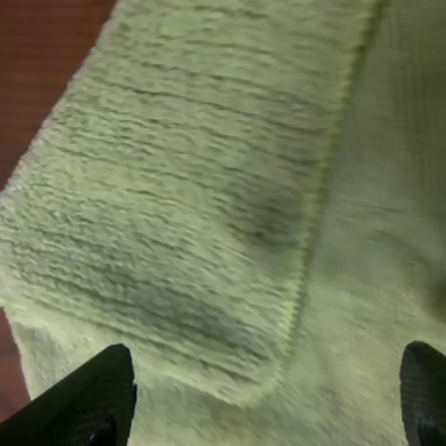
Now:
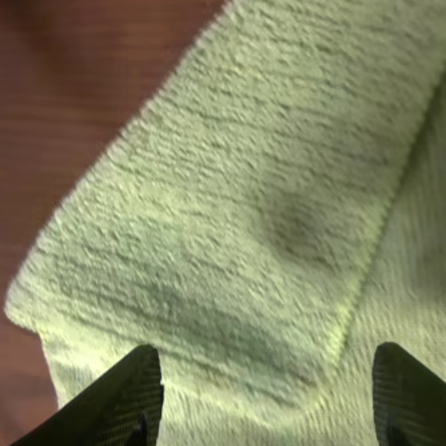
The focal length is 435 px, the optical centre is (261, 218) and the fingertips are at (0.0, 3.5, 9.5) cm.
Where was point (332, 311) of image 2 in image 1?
[279, 286]
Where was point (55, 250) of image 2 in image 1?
[10, 236]
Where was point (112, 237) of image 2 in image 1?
[64, 219]
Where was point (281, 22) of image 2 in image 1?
out of view
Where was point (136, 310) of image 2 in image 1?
[92, 293]
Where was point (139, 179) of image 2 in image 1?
[83, 160]
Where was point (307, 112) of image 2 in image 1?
[238, 82]
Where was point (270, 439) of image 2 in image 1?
[227, 411]
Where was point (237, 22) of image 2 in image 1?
out of view
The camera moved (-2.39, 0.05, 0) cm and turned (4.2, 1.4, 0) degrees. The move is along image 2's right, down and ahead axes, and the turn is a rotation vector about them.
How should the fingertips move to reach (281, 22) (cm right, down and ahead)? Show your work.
Same point in image 1: out of view, so can't triangulate
Depth ≈ 11.2 cm
Right of the camera = (x - centre x) * depth / focal length = (281 - 261) * 11.2 / 435 = 0.5 cm
Down from the camera = (y - centre y) * depth / focal length = (22 - 218) * 11.2 / 435 = -5.0 cm
Offset = (right, down, depth) - fingertips = (0.5, -5.0, 11.2) - (0.0, 3.5, 9.5) = (0.5, -8.5, 1.7) cm
Would closing now pinch that exact spot? no
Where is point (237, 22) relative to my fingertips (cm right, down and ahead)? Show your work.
Same point in image 1: out of view, so can't triangulate
Depth ≈ 11.6 cm
Right of the camera = (x - centre x) * depth / focal length = (237 - 261) * 11.6 / 435 = -0.6 cm
Down from the camera = (y - centre y) * depth / focal length = (22 - 218) * 11.6 / 435 = -5.2 cm
Offset = (right, down, depth) - fingertips = (-0.6, -5.2, 11.6) - (0.0, 3.5, 9.5) = (-0.6, -8.7, 2.1) cm
Would closing now pinch that exact spot? no
